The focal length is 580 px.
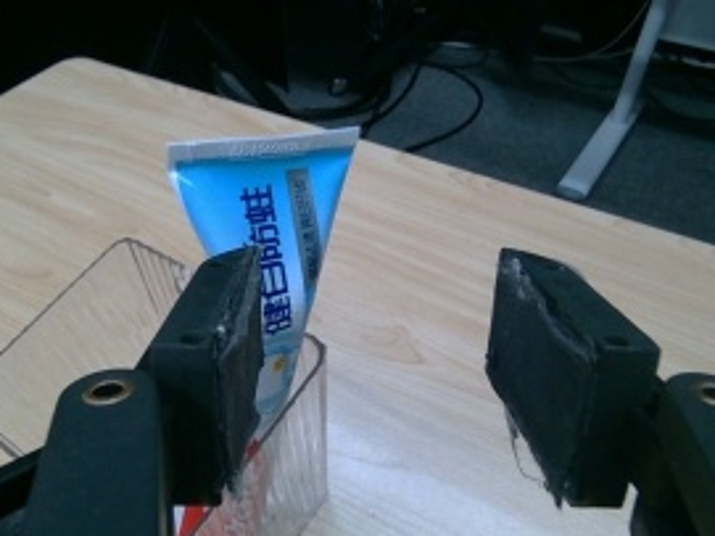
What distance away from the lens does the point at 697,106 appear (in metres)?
1.609

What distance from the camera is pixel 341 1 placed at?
1475mm

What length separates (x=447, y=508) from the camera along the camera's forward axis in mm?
273

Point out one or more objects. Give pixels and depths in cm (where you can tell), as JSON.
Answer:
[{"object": "clear holder", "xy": [72, 355]}, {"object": "toothpaste tube", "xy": [278, 238], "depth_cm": 16.5}]

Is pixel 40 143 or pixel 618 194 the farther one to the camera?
pixel 618 194

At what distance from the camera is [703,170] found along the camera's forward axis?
143.1 centimetres

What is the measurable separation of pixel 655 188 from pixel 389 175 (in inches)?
45.83

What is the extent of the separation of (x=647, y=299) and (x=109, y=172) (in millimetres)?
407

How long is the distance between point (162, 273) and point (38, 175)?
0.300 meters

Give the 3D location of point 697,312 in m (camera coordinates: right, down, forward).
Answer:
(0.202, 0.027, 0.348)

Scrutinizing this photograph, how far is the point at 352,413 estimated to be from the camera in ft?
1.013

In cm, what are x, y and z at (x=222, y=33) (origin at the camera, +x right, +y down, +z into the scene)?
(-36.2, -62.9, 152.4)

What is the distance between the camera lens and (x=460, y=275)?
14.74 inches

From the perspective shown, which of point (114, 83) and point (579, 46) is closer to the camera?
point (114, 83)

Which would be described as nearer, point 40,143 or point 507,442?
point 507,442

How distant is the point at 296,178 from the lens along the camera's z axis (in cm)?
16.6

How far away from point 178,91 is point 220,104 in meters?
0.053

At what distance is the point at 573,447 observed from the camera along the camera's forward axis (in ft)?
0.257
